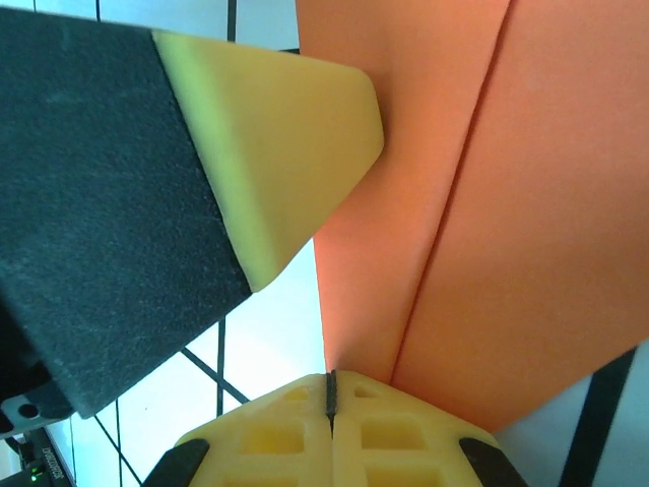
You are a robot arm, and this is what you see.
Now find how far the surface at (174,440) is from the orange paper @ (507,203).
0.168 m
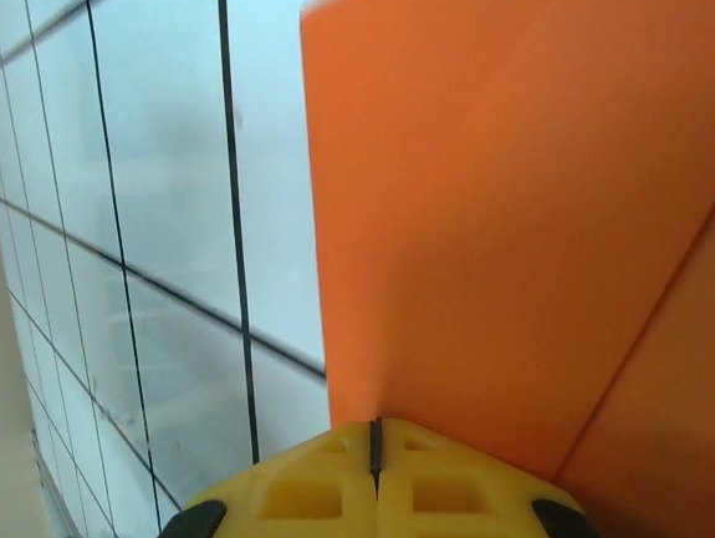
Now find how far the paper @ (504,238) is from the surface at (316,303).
0.049 m
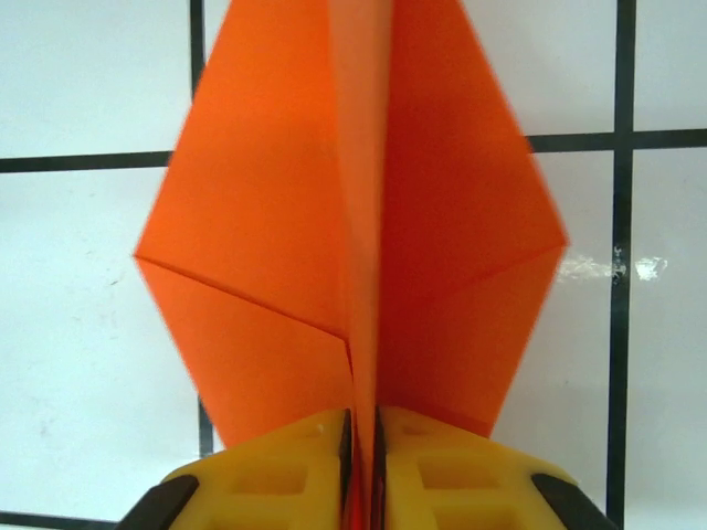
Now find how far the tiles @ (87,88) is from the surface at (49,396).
0.085 m
